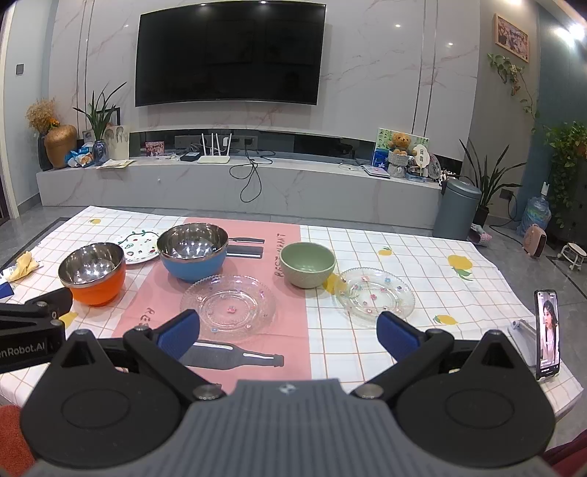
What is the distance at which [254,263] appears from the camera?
51.1cm

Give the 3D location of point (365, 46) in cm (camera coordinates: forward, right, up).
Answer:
(130.2, 46.4, 122.6)

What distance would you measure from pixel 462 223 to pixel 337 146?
923 mm

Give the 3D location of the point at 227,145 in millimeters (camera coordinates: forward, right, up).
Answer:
(1594, -379, 633)

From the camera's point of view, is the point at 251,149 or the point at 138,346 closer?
the point at 138,346

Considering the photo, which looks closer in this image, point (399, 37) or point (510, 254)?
point (399, 37)

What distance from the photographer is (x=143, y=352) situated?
0.233 feet

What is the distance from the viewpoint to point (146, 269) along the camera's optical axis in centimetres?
46.5

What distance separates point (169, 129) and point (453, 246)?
68.67 inches

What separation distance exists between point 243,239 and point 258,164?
3.361ft

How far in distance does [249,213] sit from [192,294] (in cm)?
122.1

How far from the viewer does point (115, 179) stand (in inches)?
59.04

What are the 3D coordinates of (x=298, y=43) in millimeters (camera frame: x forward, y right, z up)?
(1240, 55, 1146)

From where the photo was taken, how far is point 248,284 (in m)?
0.456

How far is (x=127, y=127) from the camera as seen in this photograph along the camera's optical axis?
153.9 cm

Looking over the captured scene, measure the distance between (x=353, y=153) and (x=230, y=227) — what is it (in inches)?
53.00

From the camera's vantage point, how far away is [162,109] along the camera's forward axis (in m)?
1.514

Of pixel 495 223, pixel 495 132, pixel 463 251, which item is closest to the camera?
pixel 463 251

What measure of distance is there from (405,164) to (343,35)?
35.58 inches

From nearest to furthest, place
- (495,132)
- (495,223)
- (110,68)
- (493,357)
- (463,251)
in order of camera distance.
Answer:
(493,357)
(463,251)
(110,68)
(495,132)
(495,223)

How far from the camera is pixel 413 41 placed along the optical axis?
1246 millimetres

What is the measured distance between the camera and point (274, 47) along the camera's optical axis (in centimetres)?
125.5

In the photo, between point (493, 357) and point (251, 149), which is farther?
point (251, 149)
